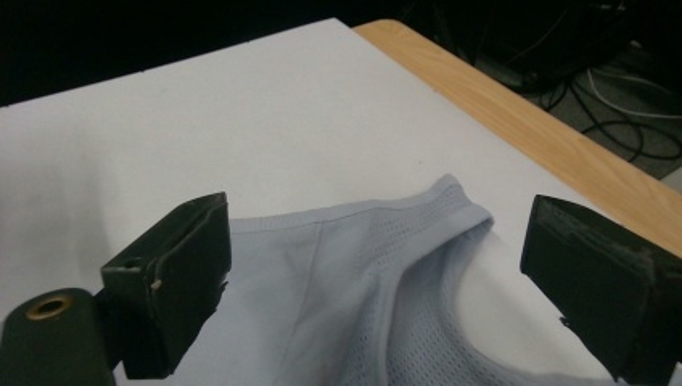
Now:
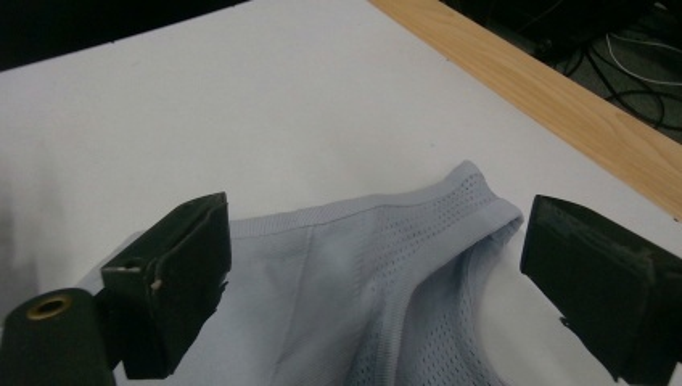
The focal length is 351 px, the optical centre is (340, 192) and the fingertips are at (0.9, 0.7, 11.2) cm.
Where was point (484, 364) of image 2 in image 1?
[460, 333]
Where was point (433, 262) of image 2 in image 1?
[419, 253]
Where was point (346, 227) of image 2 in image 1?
[349, 224]
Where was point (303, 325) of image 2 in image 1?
[314, 299]
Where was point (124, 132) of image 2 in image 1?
[156, 148]
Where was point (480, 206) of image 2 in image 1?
[457, 209]
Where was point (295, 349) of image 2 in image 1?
[308, 317]
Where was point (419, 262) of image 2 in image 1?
[407, 253]
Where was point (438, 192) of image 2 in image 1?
[424, 199]
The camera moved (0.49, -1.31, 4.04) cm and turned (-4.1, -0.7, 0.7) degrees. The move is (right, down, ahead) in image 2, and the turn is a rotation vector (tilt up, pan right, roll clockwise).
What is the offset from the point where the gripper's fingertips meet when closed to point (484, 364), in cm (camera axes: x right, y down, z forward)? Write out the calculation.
Match in image 1: (460, 333)
Lens distortion: small
Corrected for the turn = (460, 333) rotated by (4.1, 0.7, -0.7) degrees = (463, 304)
Shift in y = 304 − 364 = -60 px
Pixels from centre = 304 − 192 = 112 px
Depth = (focal length × move down − pixels from centre × move ahead) / shift = (351 × (-1.31) − 112 × 4.04) / (-60) = (-459.81 − 452.48) / (-60) = -912.29 / (-60) = 15.2 cm
Right of the camera = (x − centre x) × depth / focal length = (484 − 340) × 15.2 / 351 = 6.2 cm
Down from the camera = (y − centre y) × depth / focal length = (364 − 192) × 15.2 / 351 = 7.4 cm
Offset = (right, down, depth) − fingertips = (6.2, 7.4, 15.2) − (0.9, 0.7, 11.2) = (5.3, 6.7, 4.0) cm
If I closed now, would that point be between the fingertips? no
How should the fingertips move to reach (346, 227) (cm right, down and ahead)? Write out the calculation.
Match in image 1: (349, 224)
Lens distortion: small
Corrected for the turn = (349, 224) rotated by (4.1, 0.7, -0.7) degrees = (353, 199)
Shift in y = 199 − 227 = -28 px
Pixels from centre = 199 − 192 = 7 px
Depth = (focal length × move down − pixels from centre × move ahead) / shift = (351 × (-1.31) − 7 × 4.04) / (-28) = (-459.81 − 28.28) / (-28) = -488.09 / (-28) = 17.4 cm
Right of the camera = (x − centre x) × depth / focal length = (346 − 340) × 17.4 / 351 = 0.3 cm
Down from the camera = (y − centre y) × depth / focal length = (227 − 192) × 17.4 / 351 = 1.7 cm
Offset = (right, down, depth) − fingertips = (0.3, 1.7, 17.4) − (0.9, 0.7, 11.2) = (-0.6, 1.0, 6.2) cm
If I closed now, would that point be between the fingertips? no
